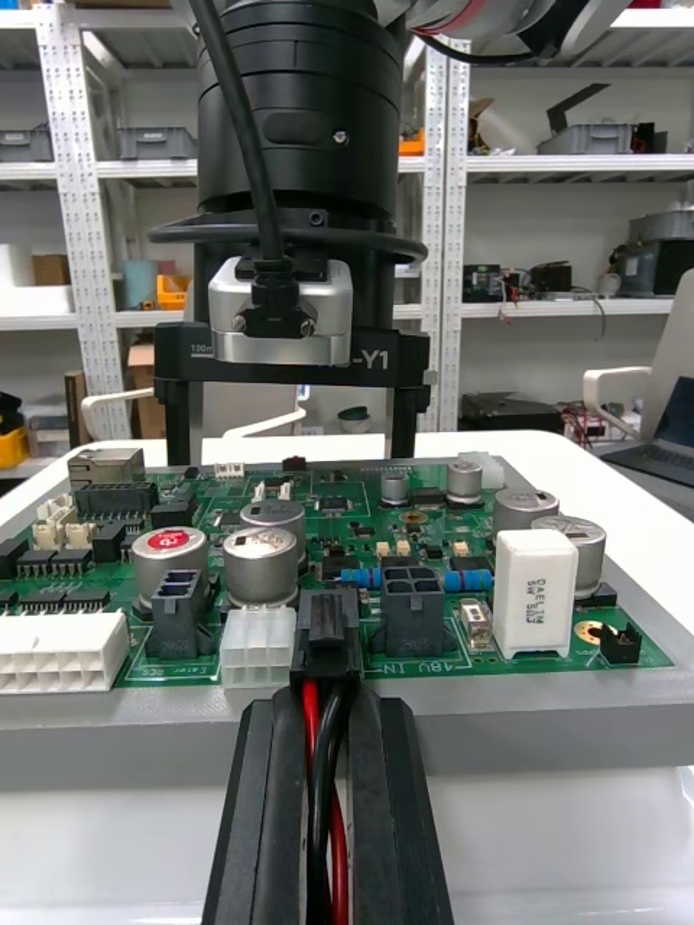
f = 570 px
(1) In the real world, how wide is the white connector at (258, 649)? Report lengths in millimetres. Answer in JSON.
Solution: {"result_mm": 14}
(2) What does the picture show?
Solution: A gripper holds a black connector with red and black wires at the edge of a green circuit board, with a robot arm and storage shelves behind it.
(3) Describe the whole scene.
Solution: A green circuit board crowded with capacitors, connectors and other components sits in a grey holder on a white table, while a gripper in the foreground holds a black connector with red and black wires. Behind the board stands a black robot arm end with a silver camera-like device attached. White metal shelves holding bins, boxes and equipment fill the background, with a chair and part of a laptop at the right.
